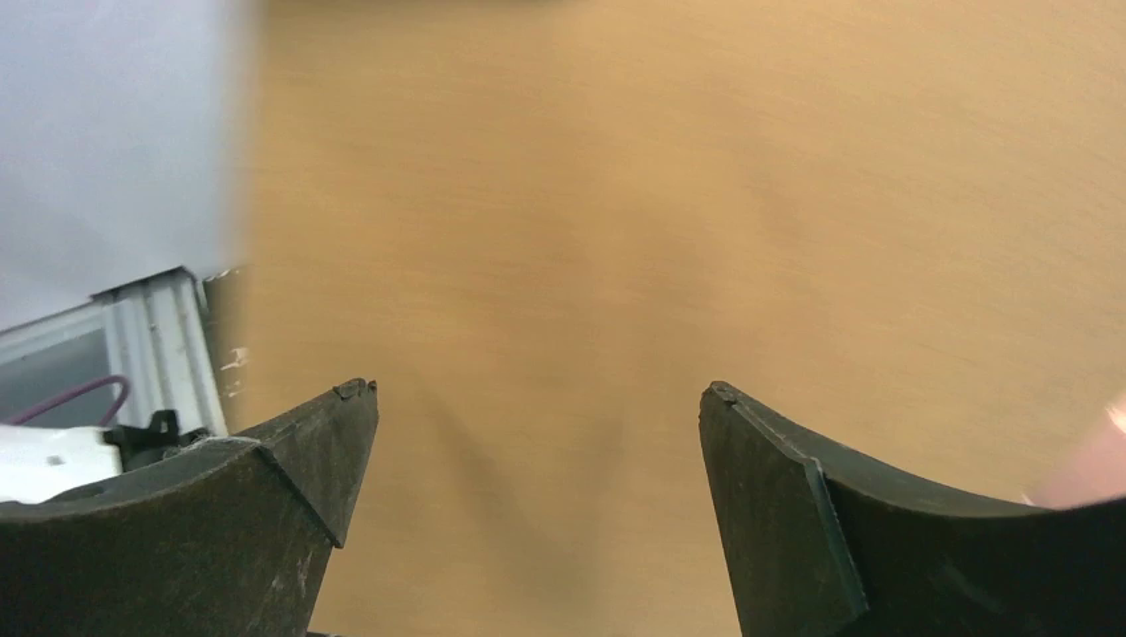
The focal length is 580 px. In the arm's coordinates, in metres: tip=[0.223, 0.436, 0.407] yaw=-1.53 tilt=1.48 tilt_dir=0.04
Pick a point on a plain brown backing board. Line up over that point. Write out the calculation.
Plain brown backing board: pixel (607, 205)
Where the gripper would land: (539, 452)
Error right in the image ~ 0.021 m
Error up in the image ~ 0.053 m
Image right, in the arm's axes = (cos(yaw), sin(yaw)) = (cos(-1.53), sin(-1.53)) = (0.041, -0.999)
Image up, in the arm's axes = (-sin(yaw), cos(yaw)) = (0.999, 0.041)
Move = error right * image right + error up * image up = 0.021 * (0.041, -0.999) + 0.053 * (0.999, 0.041) = (0.054, -0.019) m
Target = tip + move = (0.223, 0.436) + (0.054, -0.019) = (0.277, 0.417) m
Distance to move = sqrt(0.054**2 + (-0.019)**2) = 0.057 m
Lined up already (within 0.02 m)? 0.057 >= 0.02, so no
